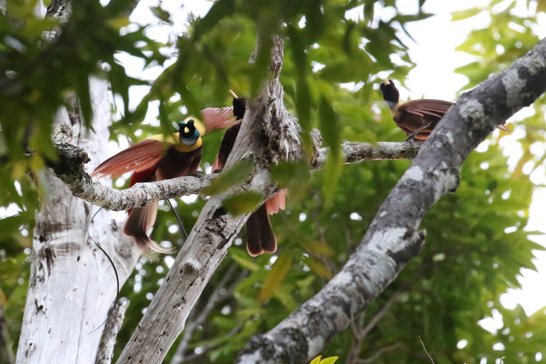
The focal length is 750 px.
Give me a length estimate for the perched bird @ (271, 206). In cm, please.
29.9 cm
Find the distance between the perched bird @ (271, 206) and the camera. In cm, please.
137.3 cm
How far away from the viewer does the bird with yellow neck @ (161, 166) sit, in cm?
143.1 cm
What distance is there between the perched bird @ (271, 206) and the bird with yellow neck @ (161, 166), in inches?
9.0 in
